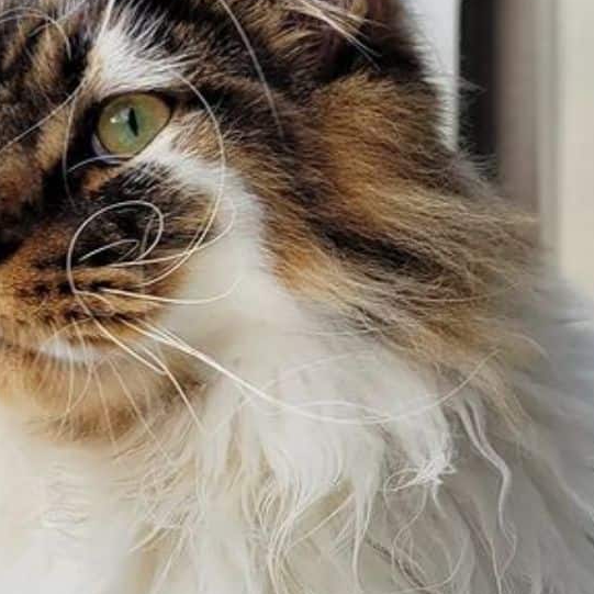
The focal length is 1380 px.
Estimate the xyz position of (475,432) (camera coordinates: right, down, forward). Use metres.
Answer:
(0.10, 0.08, 0.79)

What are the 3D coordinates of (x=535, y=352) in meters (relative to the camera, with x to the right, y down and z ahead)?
(0.14, 0.03, 0.82)

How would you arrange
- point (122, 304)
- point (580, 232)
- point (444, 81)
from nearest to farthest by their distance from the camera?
1. point (122, 304)
2. point (444, 81)
3. point (580, 232)

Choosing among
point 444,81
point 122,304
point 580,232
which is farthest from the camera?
point 580,232

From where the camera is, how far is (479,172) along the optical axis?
91 centimetres

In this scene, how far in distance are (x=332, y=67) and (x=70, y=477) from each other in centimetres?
29

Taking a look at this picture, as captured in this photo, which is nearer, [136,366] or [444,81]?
[136,366]

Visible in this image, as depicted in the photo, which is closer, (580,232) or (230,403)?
(230,403)

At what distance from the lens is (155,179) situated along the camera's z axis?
0.77m

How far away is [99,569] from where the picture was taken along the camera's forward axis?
779 millimetres

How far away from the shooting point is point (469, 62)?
94.9 inches

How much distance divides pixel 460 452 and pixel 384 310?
97 millimetres

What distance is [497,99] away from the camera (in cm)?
244

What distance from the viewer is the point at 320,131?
2.66 feet

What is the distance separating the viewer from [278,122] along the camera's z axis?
31.5 inches

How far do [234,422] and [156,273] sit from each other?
0.09 meters

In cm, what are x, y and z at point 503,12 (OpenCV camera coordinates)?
(36, -50, 241)

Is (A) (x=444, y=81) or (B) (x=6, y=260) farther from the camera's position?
(A) (x=444, y=81)

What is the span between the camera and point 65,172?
792mm

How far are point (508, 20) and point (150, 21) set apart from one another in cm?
167

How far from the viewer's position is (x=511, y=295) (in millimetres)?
837

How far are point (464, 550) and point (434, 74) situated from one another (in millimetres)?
314

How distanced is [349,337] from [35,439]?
0.63 ft
